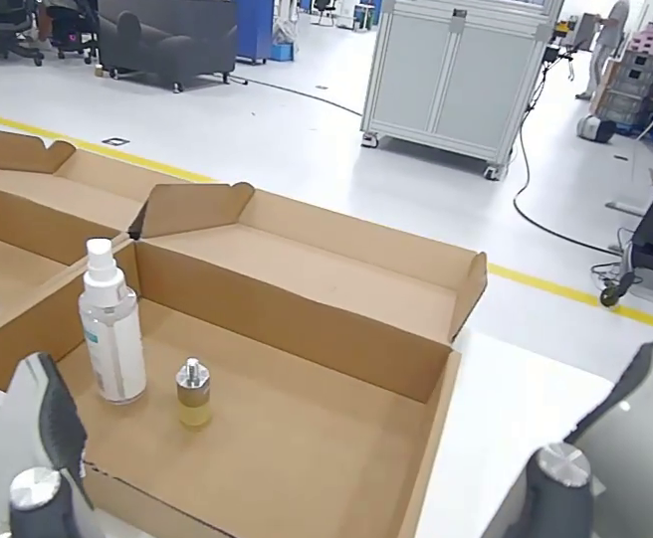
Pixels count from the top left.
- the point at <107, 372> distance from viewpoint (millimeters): 354
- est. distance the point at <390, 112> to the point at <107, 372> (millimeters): 2594
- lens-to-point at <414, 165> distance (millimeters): 2783
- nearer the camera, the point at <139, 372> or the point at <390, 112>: point at <139, 372>
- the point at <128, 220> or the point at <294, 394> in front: point at <294, 394>
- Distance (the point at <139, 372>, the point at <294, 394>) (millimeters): 128
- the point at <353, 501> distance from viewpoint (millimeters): 327
